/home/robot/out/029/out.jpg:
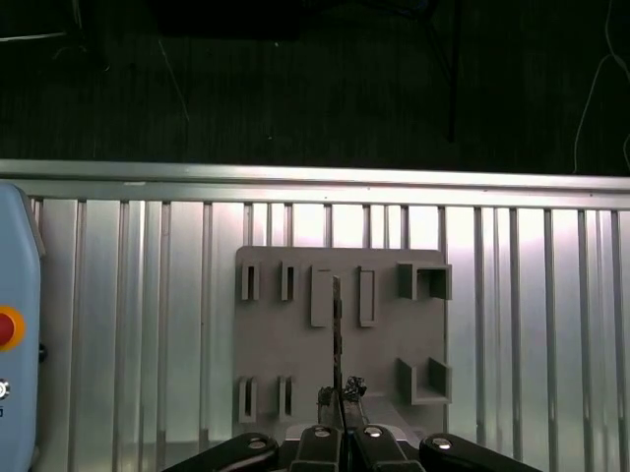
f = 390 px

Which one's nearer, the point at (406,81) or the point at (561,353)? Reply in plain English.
Looks like the point at (561,353).

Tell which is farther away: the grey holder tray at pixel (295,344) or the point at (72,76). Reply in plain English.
The point at (72,76) sits farther back.

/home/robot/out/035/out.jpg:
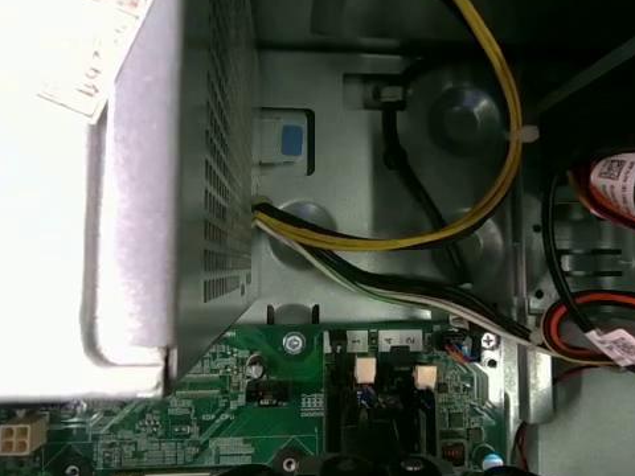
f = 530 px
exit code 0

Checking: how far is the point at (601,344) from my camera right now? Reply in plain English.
Its depth is about 0.139 m.

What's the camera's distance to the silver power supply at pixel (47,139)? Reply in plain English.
About 0.052 m.

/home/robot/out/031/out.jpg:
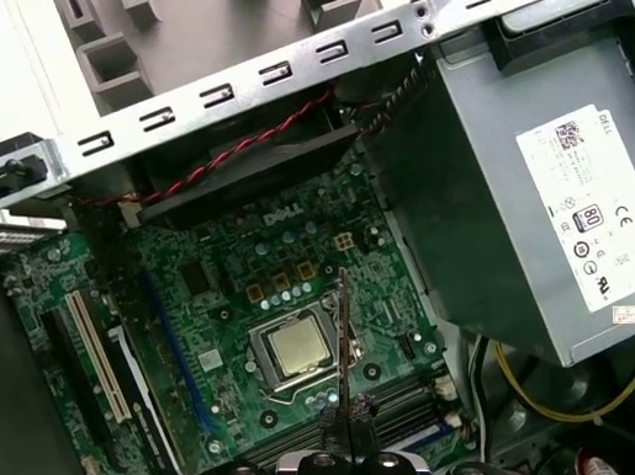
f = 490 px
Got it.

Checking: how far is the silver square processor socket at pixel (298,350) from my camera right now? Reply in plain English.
Approximately 0.319 m.

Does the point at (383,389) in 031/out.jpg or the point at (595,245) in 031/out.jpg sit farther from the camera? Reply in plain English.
The point at (383,389) in 031/out.jpg is further.

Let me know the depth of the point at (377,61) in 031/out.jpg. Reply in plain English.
0.177 m, roughly.

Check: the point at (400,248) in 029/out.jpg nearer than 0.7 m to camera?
Yes.

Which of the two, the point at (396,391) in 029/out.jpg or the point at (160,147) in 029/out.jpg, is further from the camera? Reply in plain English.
The point at (160,147) in 029/out.jpg.

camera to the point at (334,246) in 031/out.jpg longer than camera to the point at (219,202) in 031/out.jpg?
Yes.

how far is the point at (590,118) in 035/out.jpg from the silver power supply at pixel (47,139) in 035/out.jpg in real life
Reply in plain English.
0.157 m

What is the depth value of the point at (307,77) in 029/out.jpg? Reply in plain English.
Somewhere near 1.214 m.

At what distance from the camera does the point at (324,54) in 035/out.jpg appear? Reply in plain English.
0.212 m.

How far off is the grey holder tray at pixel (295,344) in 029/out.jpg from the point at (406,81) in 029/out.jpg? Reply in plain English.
Best guess: 1.107 m.

